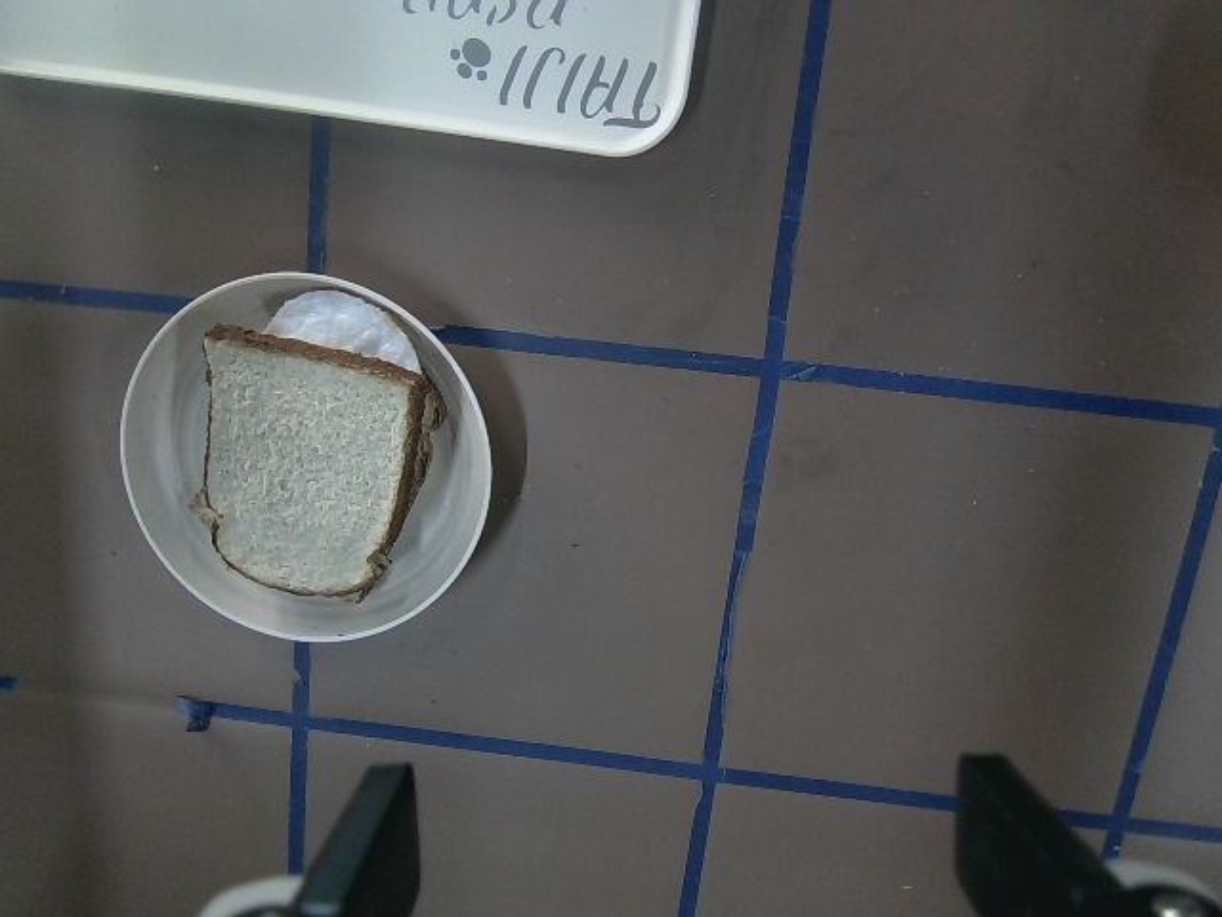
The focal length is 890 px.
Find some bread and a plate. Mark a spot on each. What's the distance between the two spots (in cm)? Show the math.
Bread: pixel (316, 463), depth ≈ 46.3 cm
Plate: pixel (163, 434), depth ≈ 48.6 cm
Gap across the image ≈ 9.3 cm
Depth gap = 48.6 − 46.3 = 2.3 cm
Distance = √(gap across the image² + depth gap²) = √(9.3² + 2.3²) = 9.6 cm
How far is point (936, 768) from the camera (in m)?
0.51
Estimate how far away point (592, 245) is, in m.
0.46
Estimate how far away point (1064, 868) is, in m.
0.11
